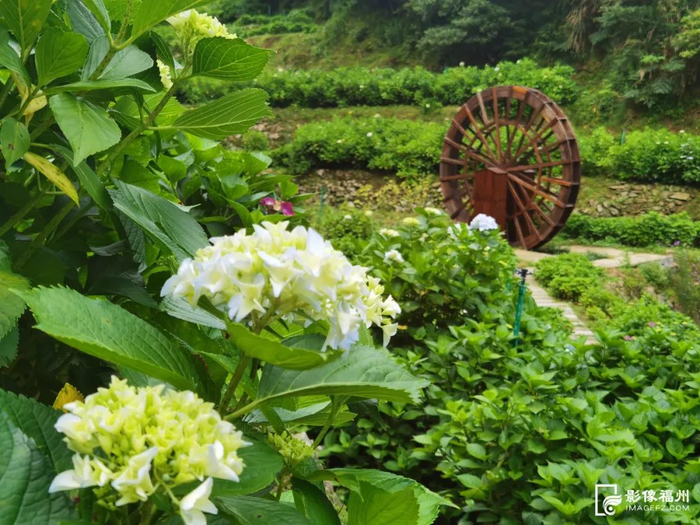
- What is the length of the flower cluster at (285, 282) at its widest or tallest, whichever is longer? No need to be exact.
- Roughly 6 inches at its longest.
